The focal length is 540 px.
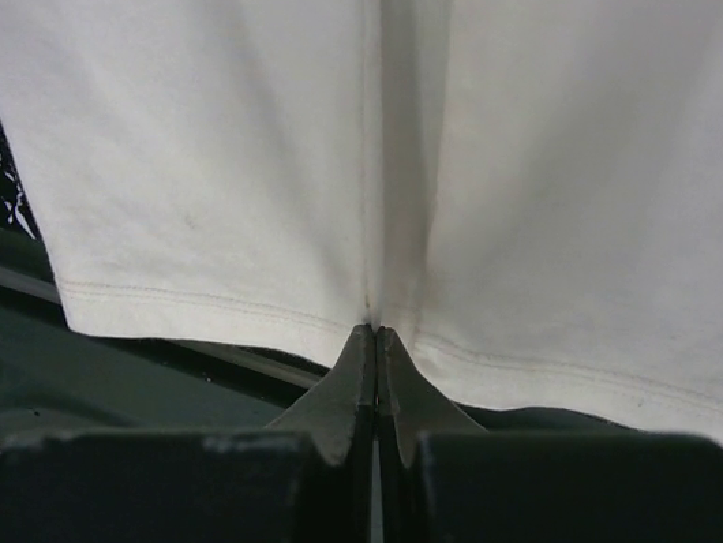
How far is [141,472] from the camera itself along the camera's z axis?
0.033m

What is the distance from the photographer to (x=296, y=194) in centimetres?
15.0

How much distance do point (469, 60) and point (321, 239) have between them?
63 millimetres

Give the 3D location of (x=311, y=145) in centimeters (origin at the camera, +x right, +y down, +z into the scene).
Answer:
(-1.3, -3.3, 14.1)

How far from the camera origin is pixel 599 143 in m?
0.119

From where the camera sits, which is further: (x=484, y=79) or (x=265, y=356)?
(x=265, y=356)

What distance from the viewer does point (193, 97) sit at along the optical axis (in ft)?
0.483

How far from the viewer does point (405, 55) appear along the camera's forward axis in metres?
0.122

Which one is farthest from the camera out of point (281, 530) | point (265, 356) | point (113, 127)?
point (265, 356)

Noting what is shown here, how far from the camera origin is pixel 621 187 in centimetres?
12.2

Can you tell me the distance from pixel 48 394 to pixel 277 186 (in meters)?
0.191

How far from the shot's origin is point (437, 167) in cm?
13.3

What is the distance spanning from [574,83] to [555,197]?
0.027m

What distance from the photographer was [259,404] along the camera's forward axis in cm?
21.5

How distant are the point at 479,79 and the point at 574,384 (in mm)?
90

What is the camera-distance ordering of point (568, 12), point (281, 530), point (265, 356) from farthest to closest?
point (265, 356) → point (568, 12) → point (281, 530)

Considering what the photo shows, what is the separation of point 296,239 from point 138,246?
58 mm

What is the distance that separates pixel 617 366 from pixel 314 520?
128mm

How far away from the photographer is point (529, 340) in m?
0.150

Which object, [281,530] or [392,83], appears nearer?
[281,530]

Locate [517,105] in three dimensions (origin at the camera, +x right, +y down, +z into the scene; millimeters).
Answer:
(36, -38, 120)

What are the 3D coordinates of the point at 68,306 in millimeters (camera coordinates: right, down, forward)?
(-106, 13, 196)
